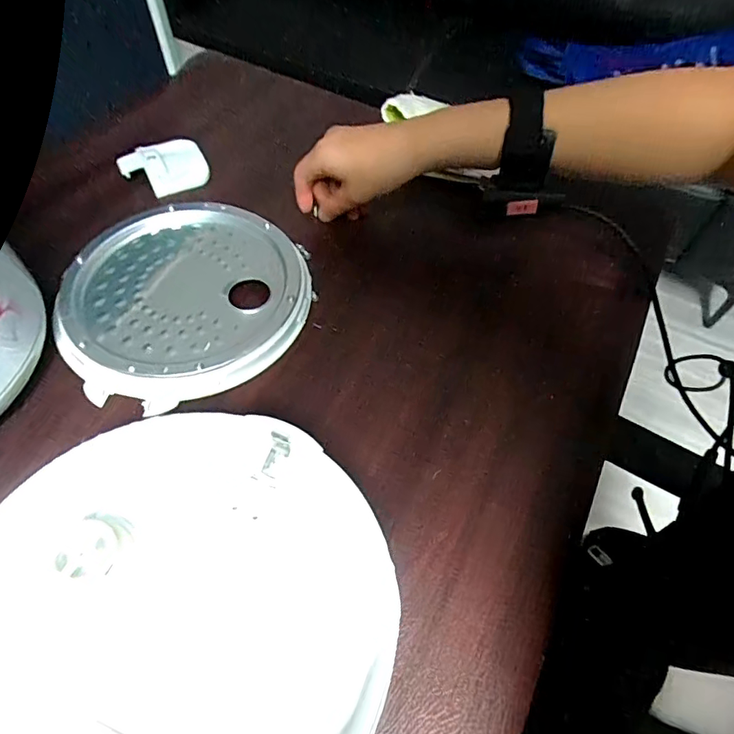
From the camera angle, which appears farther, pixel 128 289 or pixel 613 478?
pixel 613 478

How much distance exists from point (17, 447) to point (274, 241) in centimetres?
25.0

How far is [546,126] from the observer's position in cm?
35.0

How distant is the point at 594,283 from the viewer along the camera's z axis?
0.44 m

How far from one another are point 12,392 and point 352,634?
0.29m

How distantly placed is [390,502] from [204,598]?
0.12 meters

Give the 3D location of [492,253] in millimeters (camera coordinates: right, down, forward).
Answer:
(118, -106, 456)

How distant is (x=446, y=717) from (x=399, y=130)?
390 millimetres

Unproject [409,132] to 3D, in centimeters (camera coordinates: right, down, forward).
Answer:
(3.3, -18.2, 37.7)

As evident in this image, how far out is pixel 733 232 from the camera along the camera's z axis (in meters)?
0.37

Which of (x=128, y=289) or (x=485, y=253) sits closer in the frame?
(x=128, y=289)

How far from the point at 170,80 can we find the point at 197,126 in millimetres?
59

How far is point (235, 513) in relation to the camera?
280 mm

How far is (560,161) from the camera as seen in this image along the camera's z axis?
1.219ft

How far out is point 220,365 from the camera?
0.35 meters

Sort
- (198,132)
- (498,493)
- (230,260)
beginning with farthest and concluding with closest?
(198,132)
(230,260)
(498,493)

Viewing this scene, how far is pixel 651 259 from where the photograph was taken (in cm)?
41.2

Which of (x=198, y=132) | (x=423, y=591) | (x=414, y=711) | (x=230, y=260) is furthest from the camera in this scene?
(x=198, y=132)

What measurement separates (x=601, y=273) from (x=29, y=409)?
478 mm

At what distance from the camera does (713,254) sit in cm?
38.9

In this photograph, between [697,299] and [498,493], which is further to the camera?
[697,299]

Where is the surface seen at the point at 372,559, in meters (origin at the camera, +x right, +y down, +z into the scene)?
(0.003, 0.103, 0.259)

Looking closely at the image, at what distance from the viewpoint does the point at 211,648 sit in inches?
9.51
